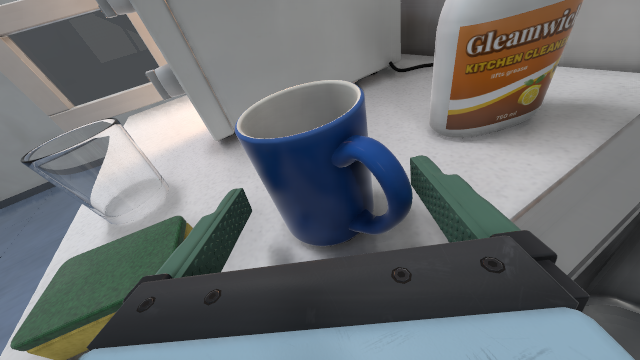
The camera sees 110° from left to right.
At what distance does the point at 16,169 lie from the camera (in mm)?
2536

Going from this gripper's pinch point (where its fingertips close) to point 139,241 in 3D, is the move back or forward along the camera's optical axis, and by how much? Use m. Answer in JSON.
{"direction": "forward", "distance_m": 0.021}

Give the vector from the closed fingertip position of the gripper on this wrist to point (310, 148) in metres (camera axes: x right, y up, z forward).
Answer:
(-0.008, 0.019, -0.043)

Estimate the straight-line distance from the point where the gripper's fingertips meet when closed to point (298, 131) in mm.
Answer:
58

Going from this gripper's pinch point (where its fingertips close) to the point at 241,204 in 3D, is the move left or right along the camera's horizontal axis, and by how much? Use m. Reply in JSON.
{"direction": "left", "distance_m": 0.055}

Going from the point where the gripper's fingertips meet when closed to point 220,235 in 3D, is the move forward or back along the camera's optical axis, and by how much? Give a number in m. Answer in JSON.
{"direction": "back", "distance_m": 0.033}

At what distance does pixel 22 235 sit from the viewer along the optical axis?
6.771 ft

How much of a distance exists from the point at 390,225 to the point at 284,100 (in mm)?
115

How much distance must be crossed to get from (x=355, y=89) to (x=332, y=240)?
0.101 meters

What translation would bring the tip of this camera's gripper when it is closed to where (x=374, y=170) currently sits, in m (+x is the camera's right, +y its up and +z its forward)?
(0.021, 0.008, -0.051)

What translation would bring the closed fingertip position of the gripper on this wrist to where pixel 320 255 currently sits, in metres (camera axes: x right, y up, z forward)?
(-0.003, -0.051, 0.012)

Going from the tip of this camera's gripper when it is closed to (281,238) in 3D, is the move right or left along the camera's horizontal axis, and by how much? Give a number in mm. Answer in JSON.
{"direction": "left", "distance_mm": 35}

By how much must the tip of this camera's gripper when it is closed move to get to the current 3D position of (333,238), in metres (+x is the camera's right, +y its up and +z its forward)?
(0.006, -0.037, 0.007)

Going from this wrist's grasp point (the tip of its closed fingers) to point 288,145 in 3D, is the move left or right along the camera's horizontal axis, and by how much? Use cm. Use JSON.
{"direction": "left", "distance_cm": 1.9}

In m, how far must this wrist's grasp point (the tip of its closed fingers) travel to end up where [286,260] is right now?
0.065

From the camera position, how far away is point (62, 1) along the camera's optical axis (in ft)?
1.566

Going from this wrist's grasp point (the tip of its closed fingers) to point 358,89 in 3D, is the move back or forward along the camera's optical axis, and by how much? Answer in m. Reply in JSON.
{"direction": "back", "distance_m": 0.020}

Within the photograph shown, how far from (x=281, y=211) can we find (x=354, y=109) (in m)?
0.084

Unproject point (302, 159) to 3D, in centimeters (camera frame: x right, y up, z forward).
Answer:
(-0.9, 1.0, 11.4)

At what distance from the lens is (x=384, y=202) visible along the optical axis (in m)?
0.189
